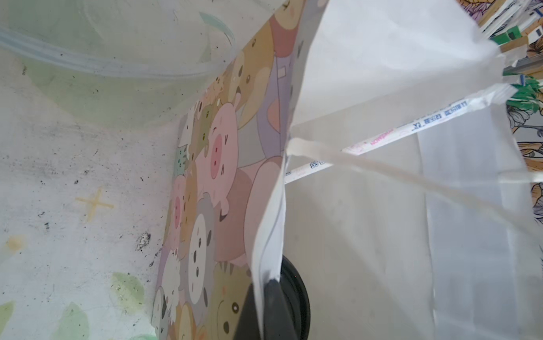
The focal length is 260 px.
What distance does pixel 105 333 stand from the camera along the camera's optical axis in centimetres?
25.4

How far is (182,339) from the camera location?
17.5cm

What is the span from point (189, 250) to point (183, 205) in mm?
50

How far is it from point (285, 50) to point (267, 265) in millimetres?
74

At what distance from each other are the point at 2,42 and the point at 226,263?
282mm

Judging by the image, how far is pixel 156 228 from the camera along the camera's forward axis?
0.923ft

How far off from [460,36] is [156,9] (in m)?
0.31

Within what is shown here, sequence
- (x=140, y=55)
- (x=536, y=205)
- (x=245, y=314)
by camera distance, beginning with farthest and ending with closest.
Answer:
(x=536, y=205) > (x=140, y=55) > (x=245, y=314)

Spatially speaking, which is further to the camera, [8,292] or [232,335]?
[8,292]

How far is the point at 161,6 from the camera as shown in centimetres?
30.0

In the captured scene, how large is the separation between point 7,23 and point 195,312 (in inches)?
11.32

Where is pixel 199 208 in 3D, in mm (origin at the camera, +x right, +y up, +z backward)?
(-49, -24, -181)

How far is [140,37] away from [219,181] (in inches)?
9.05

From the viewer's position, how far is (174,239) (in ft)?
0.78

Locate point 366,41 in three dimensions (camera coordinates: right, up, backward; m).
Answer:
(0.041, 0.052, -0.112)

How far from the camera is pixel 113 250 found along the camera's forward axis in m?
0.26

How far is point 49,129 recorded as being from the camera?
23.9cm

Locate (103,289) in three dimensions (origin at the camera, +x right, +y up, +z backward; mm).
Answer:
(-158, -104, -255)

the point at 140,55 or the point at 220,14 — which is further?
the point at 220,14

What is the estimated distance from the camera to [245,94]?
0.13m

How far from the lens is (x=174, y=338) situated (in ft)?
0.64

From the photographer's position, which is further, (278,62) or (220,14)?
(220,14)

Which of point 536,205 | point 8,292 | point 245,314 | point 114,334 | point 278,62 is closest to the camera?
point 245,314
